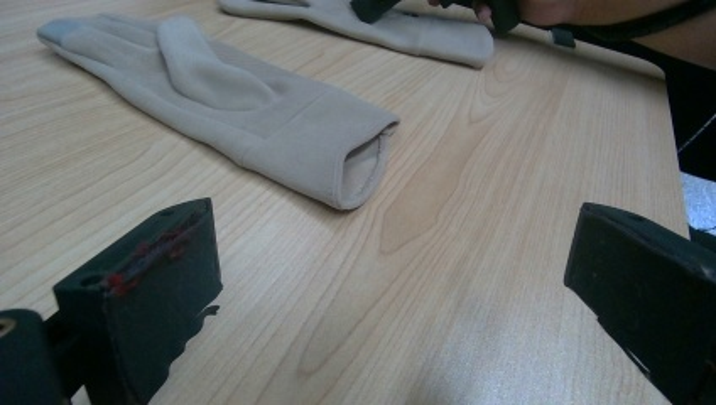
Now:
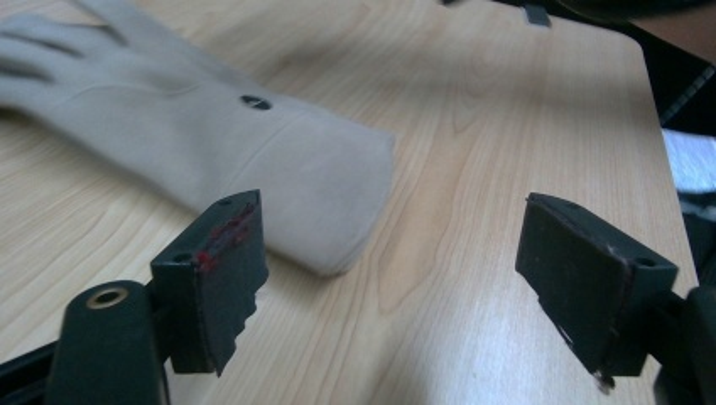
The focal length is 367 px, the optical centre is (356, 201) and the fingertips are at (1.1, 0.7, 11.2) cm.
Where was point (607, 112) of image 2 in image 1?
[621, 121]
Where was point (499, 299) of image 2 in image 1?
[493, 257]
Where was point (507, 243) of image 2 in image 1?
[507, 215]
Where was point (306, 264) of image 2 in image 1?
[321, 201]
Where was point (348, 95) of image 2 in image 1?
[374, 83]
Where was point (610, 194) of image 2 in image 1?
[615, 188]
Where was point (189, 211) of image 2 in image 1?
[223, 155]
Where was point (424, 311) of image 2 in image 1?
[422, 256]
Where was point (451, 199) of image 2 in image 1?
[459, 174]
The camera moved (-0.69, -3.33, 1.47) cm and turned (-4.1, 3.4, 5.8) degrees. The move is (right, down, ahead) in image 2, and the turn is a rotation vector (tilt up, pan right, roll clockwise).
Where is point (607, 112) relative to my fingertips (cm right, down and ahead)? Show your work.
Match in image 1: (621, 121)
Lens distortion: small
With the camera's turn undone = (621, 121) rotated by (4.1, -3.4, -5.8) degrees = (584, 72)
Parallax in y = 72 - 112 = -40 px
Pixels from centre = 72 - 201 = -129 px
Depth = (focal length · move down - pixels from centre · move ahead) / parallax = (367 · (-3.33) - (-129) · 1.47) / (-40) = (-1222.11 - (-189.63)) / (-40) = -1032.48 / (-40) = 25.8 cm
Right of the camera ≈ 17.8 cm
Down from the camera ≈ -6.4 cm
From the fingertips = (right, down, depth) - fingertips = (17.8, -6.4, 25.8) - (1.1, 0.7, 11.2) = (16.7, -7.1, 14.6) cm
Between the fingers? no
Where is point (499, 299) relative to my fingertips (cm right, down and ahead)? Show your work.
Match in image 1: (493, 257)
Lens distortion: small
With the camera's turn undone = (493, 257) rotated by (4.1, -3.4, -5.8) degrees = (471, 217)
Parallax in y = 217 - 299 = -82 px
Pixels from centre = 217 - 201 = 16 px
Depth = (focal length · move down - pixels from centre · move ahead) / parallax = (367 · (-3.33) - 16 · 1.47) / (-82) = (-1222.11 - 23.52) / (-82) = -1245.63 / (-82) = 15.2 cm
Right of the camera = (x - centre x) · depth / focal length = (499 - 356) · 15.2 / 367 = 5.9 cm
Down from the camera = (y - centre y) · depth / focal length = (299 - 201) · 15.2 / 367 = 4.1 cm
From the fingertips = (right, down, depth) - fingertips = (5.9, 4.1, 15.2) - (1.1, 0.7, 11.2) = (4.8, 3.4, 4.0) cm
Between the fingers? no
